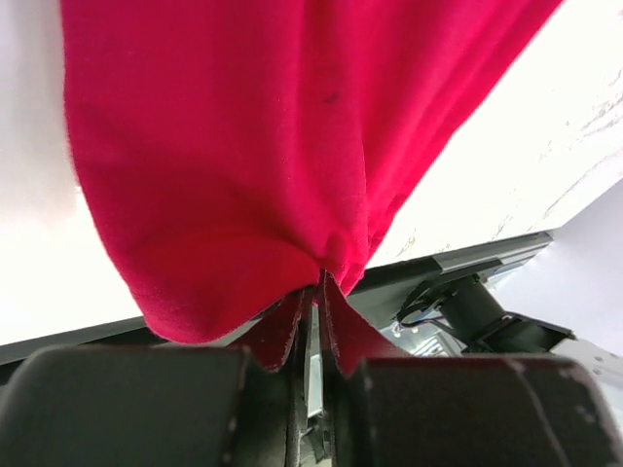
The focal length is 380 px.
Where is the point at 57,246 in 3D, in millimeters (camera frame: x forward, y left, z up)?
(120, 82, -4)

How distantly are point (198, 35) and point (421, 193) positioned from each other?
16.6cm

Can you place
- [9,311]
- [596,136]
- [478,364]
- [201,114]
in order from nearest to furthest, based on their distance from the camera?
[478,364]
[201,114]
[9,311]
[596,136]

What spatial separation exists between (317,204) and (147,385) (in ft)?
0.381

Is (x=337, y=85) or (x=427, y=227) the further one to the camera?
(x=427, y=227)

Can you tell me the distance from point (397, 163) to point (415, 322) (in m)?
0.349

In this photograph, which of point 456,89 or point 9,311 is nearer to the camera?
point 9,311

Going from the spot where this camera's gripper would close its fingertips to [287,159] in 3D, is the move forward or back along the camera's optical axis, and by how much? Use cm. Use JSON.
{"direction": "back", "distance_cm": 2.5}

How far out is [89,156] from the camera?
9.7 centimetres

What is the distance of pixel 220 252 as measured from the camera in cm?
13.6

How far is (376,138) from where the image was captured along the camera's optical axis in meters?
0.149

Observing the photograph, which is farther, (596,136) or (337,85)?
(596,136)

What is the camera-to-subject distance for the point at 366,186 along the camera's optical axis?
0.166 meters

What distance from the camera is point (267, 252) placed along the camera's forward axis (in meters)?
0.143

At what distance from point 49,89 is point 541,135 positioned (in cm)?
27.5

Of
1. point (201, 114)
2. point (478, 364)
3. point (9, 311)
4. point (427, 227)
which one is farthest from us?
point (427, 227)

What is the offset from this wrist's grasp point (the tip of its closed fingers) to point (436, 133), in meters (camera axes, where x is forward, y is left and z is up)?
(0.020, -0.055, 0.064)

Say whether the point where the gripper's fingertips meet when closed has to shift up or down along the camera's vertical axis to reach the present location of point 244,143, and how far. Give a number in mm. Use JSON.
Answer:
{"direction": "up", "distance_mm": 46}

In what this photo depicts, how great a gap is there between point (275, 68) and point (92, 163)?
0.179 feet

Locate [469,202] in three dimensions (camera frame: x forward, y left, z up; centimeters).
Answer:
(28.6, -11.5, 2.4)

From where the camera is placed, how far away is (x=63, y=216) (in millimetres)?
112

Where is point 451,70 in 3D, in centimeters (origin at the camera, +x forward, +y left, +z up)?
(14.4, -5.1, 6.3)

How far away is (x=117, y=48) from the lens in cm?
8.3

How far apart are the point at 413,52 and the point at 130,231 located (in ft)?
0.354

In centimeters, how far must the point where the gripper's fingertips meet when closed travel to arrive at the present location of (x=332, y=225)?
2.4

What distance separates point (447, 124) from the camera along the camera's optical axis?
0.551 feet

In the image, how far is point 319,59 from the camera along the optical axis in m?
0.112
